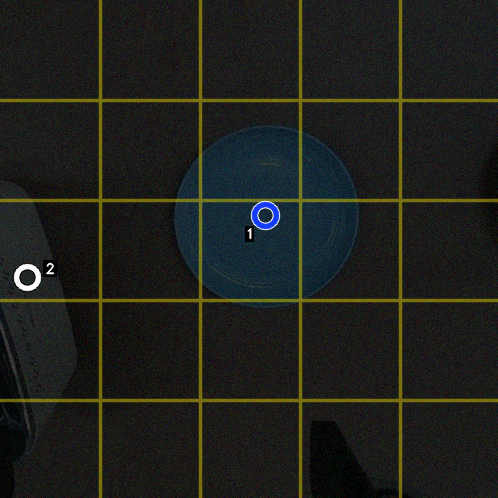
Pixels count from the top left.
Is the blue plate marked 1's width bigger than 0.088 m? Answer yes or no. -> yes
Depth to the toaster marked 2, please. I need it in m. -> roughly 0.469 m
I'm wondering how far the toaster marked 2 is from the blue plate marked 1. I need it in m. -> roughly 0.257 m
